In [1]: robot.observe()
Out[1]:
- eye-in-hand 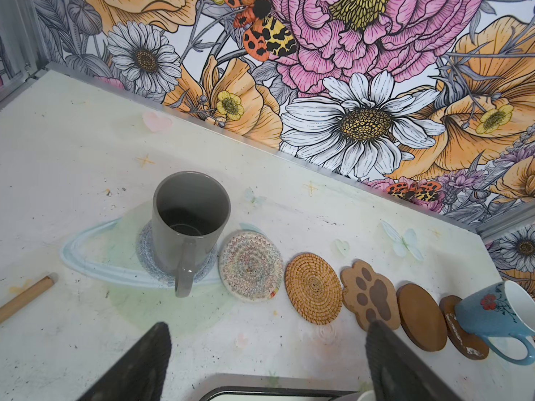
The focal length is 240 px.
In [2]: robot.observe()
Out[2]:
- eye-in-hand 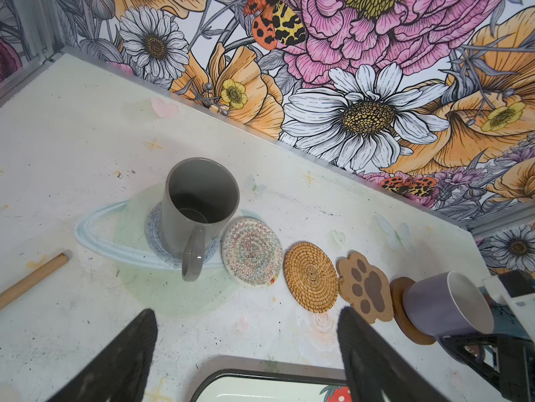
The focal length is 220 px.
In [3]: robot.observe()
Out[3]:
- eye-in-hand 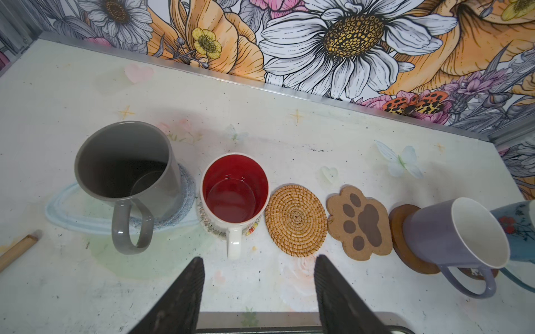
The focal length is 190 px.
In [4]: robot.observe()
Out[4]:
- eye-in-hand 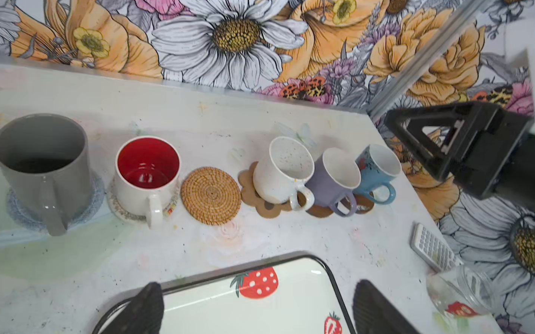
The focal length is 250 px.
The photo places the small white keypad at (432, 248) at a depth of 61cm.
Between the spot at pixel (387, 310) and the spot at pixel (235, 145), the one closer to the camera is the spot at pixel (387, 310).
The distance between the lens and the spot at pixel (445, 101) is 73cm.
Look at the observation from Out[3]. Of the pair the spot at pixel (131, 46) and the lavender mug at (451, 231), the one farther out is the spot at pixel (131, 46).
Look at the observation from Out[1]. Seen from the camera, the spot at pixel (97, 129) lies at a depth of 41cm.
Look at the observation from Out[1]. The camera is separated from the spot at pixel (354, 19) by 38cm.
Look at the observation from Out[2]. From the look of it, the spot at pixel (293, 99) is 48cm from the camera.
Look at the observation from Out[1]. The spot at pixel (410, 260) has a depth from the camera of 54cm.
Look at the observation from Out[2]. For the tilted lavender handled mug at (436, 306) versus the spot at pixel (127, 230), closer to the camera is the spot at pixel (127, 230).
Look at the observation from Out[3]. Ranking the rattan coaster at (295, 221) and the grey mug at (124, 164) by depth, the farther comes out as the rattan coaster.
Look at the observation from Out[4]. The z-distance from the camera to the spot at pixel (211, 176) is 48cm.
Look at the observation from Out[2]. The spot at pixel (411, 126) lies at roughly 51cm from the camera.
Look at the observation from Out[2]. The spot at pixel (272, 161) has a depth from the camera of 49cm.
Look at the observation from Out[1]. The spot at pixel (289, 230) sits 45cm from the camera.
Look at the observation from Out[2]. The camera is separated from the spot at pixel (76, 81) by 36cm.
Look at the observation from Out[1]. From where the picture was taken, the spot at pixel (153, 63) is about 46cm away.
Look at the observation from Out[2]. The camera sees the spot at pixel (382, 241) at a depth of 53cm.
